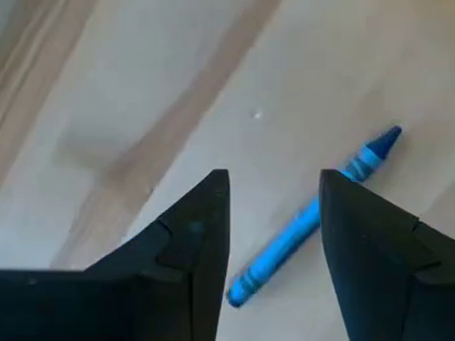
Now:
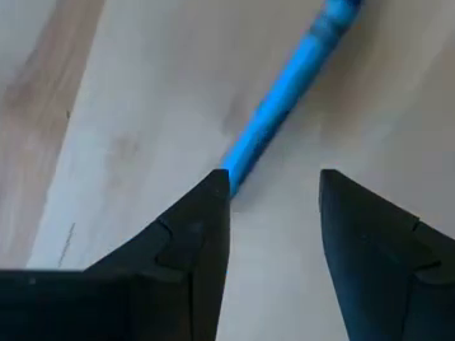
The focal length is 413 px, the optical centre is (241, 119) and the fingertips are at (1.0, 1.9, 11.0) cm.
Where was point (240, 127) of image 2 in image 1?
[282, 227]
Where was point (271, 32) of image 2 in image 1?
[317, 162]
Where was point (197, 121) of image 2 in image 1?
[250, 215]
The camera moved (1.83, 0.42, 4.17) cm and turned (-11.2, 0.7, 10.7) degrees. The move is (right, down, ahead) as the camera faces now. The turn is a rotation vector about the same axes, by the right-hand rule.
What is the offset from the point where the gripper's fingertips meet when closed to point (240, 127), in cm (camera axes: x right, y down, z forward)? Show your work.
Same point in image 1: (282, 227)
Lens distortion: small
Corrected for the turn = (282, 227) rotated by (11.2, -0.7, -10.7) degrees = (287, 136)
Shift in x = 287 - 240 = 47 px
Pixels from centre = 287 - 241 = 46 px
Depth = (focal length * move right - pixels from centre * move ahead) / shift = (413 * 1.83 - 46 * 4.17) / 47 = (755.79 - 191.82) / 47 = 563.97 / 47 = 12.0 cm
Right of the camera = (x - centre x) * depth / focal length = (240 - 241) * 12.0 / 413 = 0.0 cm
Down from the camera = (y - centre y) * depth / focal length = (127 - 119) * 12.0 / 413 = 0.2 cm
From the fingertips = (right, down, depth) - fingertips = (0.0, 0.2, 12.0) - (1.0, 1.9, 11.0) = (-1.0, -1.7, 1.0) cm
Would the fingertips close on that exact spot? no
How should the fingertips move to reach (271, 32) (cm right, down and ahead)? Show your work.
Same point in image 1: (317, 162)
Lens distortion: small
Corrected for the turn = (317, 162) rotated by (11.2, -0.7, -10.7) degrees = (311, 67)
Shift in x = 311 - 271 = 40 px
Pixels from centre = 311 - 241 = 70 px
Depth = (focal length * move right - pixels from centre * move ahead) / shift = (413 * 1.83 - 70 * 4.17) / 40 = (755.79 - 291.9) / 40 = 463.89 / 40 = 11.6 cm
Right of the camera = (x - centre x) * depth / focal length = (271 - 241) * 11.6 / 413 = 0.8 cm
Down from the camera = (y - centre y) * depth / focal length = (32 - 119) * 11.6 / 413 = -2.4 cm
From the fingertips = (right, down, depth) - fingertips = (0.8, -2.4, 11.6) - (1.0, 1.9, 11.0) = (-0.2, -4.3, 0.6) cm
Would the fingertips close on that exact spot? no
